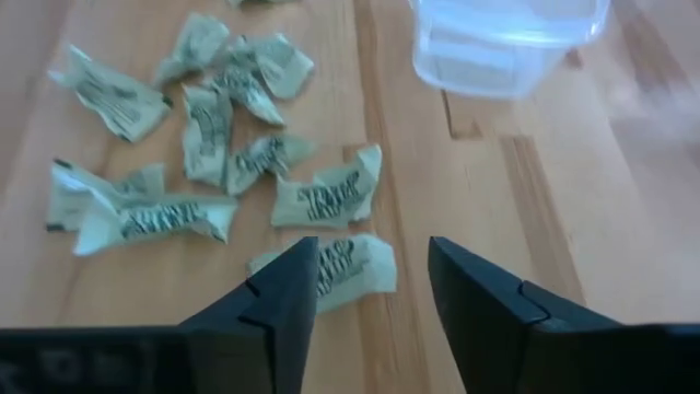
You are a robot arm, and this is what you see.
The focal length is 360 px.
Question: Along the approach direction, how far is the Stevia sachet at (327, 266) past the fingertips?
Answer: approx. 3.3 cm

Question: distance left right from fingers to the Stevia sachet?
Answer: left 1.9 cm

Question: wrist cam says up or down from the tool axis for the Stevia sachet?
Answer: down

